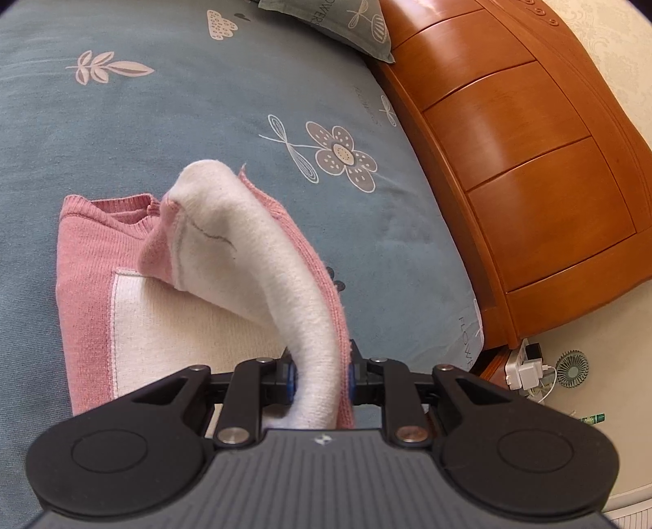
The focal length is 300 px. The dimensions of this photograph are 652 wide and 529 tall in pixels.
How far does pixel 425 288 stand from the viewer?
1.656ft

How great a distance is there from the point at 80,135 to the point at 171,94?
5.37 inches

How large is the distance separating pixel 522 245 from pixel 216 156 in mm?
634

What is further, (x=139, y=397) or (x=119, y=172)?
(x=119, y=172)

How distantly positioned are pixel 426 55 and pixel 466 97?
0.637 feet

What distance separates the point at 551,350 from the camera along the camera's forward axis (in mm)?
626

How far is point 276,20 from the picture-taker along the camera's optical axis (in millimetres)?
547

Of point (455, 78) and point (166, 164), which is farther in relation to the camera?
point (455, 78)

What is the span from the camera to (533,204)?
21.79 inches

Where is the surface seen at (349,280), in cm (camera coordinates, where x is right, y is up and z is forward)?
(3.4, -0.7, 39.0)

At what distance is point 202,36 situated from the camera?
0.367 metres

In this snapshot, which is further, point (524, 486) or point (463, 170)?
point (463, 170)

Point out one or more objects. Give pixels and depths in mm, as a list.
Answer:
- wooden headboard [530, 171]: 550 mm
- blue flowered bedsheet [204, 122]: 322 mm
- power strip [513, 370]: 593 mm

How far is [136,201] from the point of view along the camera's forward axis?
231mm

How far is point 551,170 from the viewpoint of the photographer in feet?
1.702

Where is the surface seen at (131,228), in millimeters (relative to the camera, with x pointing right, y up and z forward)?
(-148, 36, 201)

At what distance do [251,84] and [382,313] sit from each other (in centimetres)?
40.6

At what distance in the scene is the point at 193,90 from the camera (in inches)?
12.84
